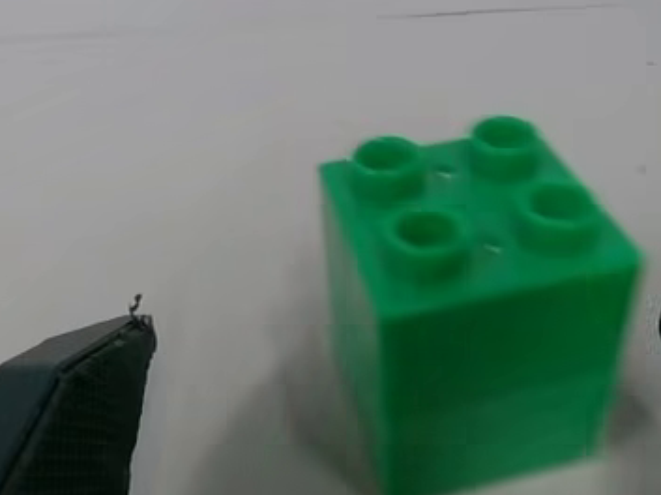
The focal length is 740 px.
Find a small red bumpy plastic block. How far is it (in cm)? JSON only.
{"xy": [482, 274], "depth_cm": 8.7}
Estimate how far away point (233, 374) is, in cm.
12.3
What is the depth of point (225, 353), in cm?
12.6
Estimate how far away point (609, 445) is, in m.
0.111
